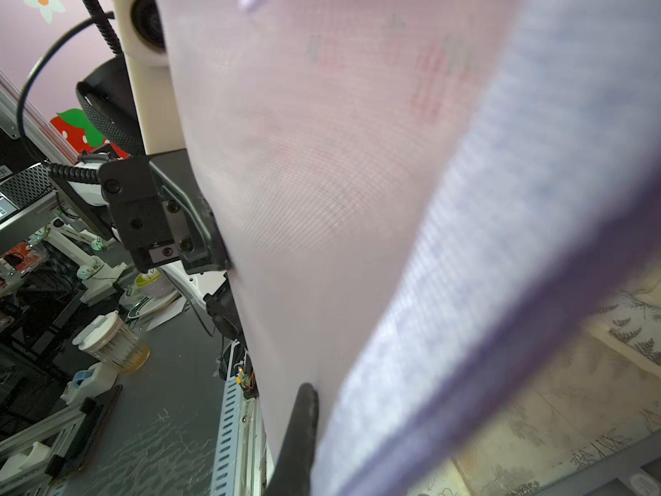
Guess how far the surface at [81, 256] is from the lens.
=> Roughly 109.8 cm from the viewpoint.
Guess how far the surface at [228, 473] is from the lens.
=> Roughly 38.6 cm from the viewpoint.
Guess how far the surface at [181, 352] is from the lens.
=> Roughly 63.3 cm from the viewpoint.
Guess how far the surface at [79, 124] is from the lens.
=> Roughly 57.3 cm from the viewpoint.
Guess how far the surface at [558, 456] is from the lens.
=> Roughly 27.4 cm from the viewpoint.
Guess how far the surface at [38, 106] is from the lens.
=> Roughly 54.1 cm from the viewpoint.
